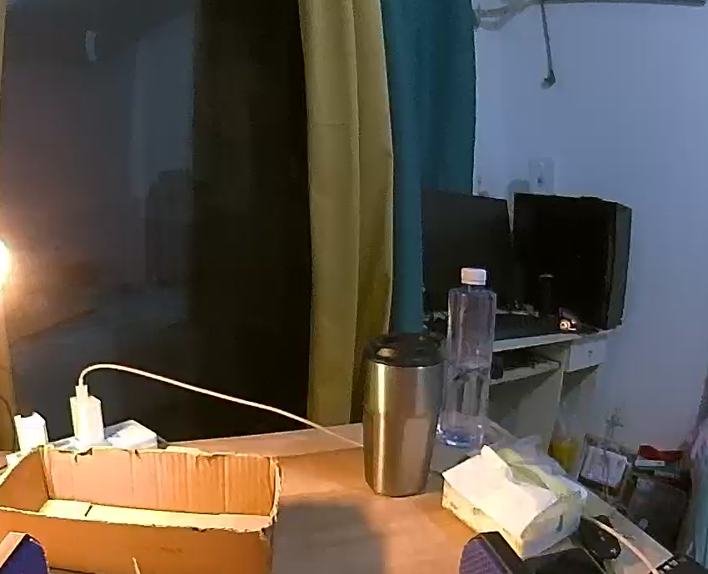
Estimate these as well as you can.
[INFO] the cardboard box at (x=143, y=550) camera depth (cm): 34
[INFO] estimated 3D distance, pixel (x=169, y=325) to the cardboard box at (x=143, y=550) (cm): 71
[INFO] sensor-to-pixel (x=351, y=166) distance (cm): 109
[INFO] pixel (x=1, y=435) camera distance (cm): 59
